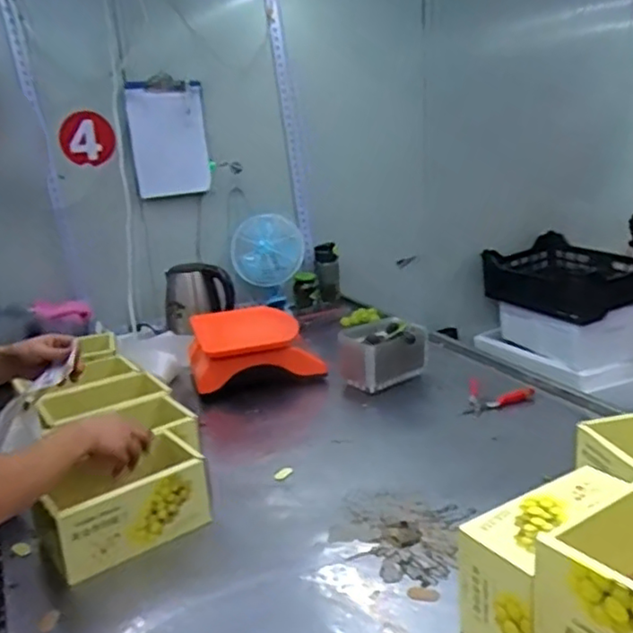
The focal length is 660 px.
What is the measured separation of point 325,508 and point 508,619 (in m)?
0.398

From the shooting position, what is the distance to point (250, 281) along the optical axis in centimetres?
180.5

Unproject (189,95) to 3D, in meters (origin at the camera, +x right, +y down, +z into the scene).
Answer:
(-0.317, -0.552, 1.654)

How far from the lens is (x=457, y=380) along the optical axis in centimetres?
140.5

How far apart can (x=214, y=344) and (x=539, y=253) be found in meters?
1.456

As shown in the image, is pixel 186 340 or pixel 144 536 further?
pixel 186 340

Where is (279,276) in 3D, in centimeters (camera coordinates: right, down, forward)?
(-10.2, -10.9, 181.4)

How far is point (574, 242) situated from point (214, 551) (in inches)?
77.12

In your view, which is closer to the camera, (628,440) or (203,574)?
(203,574)

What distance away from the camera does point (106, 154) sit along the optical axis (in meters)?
1.587

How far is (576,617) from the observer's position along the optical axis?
55.5cm

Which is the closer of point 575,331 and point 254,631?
point 254,631

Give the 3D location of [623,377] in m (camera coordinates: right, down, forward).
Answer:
(1.006, 0.198, 2.168)

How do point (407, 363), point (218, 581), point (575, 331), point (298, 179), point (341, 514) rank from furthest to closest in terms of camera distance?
point (575, 331) → point (298, 179) → point (407, 363) → point (341, 514) → point (218, 581)

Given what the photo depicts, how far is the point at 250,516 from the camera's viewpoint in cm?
99.6

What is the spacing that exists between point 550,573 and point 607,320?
67.56 inches

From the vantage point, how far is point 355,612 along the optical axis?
31.62 inches

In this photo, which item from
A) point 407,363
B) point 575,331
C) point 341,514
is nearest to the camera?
point 341,514

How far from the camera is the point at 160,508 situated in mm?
947

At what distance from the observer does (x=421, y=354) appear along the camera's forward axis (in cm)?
148.3

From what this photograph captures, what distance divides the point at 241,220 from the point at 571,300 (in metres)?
1.062

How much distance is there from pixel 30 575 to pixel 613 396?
1.885 metres

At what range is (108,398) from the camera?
1269 mm
